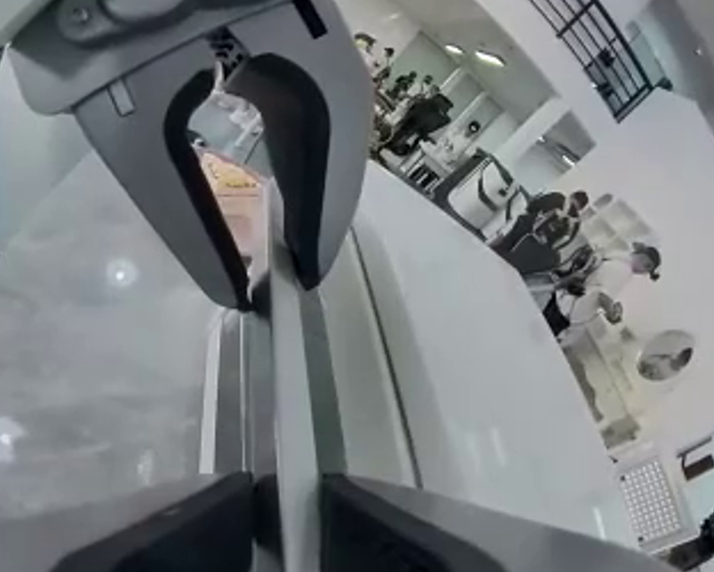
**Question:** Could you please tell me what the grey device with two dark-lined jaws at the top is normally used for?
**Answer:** Gripping and holding objects

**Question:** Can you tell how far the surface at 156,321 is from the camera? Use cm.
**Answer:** 32.8 centimetres

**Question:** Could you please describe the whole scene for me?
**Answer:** The view is tilted and shows a grey gripper with dark inner pads at the top, above a pale, shiny surface with a narrow strip running along it. Two more dark-tipped fingers reach in from the bottom edge. In the background is a bright room with white walls, several people and various pieces of equipment.

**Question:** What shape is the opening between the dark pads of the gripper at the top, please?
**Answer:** Roughly a teardrop

